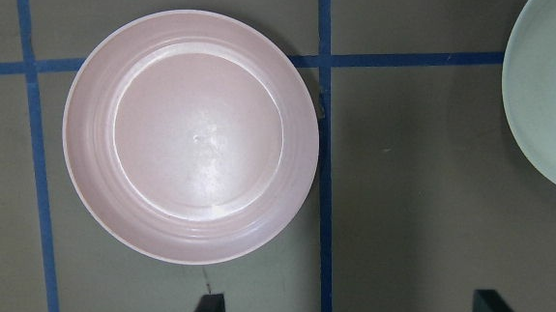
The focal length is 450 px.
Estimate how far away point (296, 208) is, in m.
0.367
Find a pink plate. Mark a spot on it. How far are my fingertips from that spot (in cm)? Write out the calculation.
Where the fingertips would meet: pixel (346, 306), depth ≈ 16.0 cm
Pink plate: pixel (190, 127), depth ≈ 37.2 cm
Forward = object depth - fingertip depth = 37.2 - 16.0 = 21.2 cm
Right of the fingertips ≈ -11.4 cm
Down from the fingertips ≈ -7.3 cm
Distance = √(forward² + right² + down²) = √(21.2² + (-11.4)² + (-7.3)²) = 25.2 cm
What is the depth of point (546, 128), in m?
0.363
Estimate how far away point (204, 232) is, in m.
0.381
